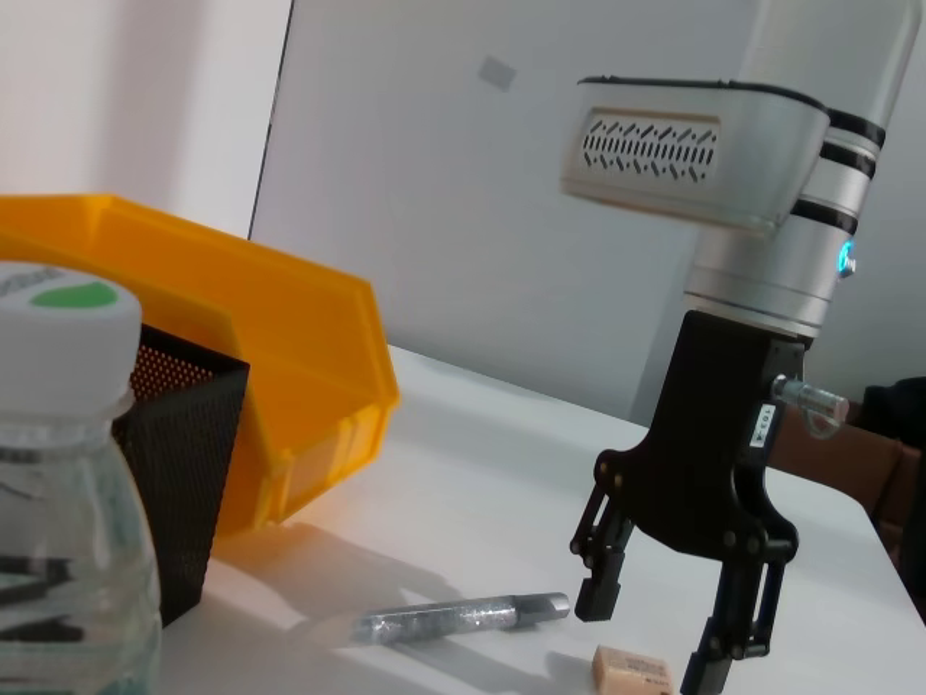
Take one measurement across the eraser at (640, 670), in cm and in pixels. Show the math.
Actual span ≈ 3.5 cm
Opposite edges: (592, 670), (669, 670)
Span in the image = 669 - 592 = 77 px
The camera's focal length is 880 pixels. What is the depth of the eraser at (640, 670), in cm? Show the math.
Depth = focal length × actual span / span in the image = 880 × 3.5 / 77 = 40.0 cm
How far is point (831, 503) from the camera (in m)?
0.698
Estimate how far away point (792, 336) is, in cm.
31.5
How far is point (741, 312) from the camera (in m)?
0.317
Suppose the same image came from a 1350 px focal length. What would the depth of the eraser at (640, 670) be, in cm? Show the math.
Depth = focal length × actual span / span in the image = 1350 × 3.5 / 77 = 61.4 cm
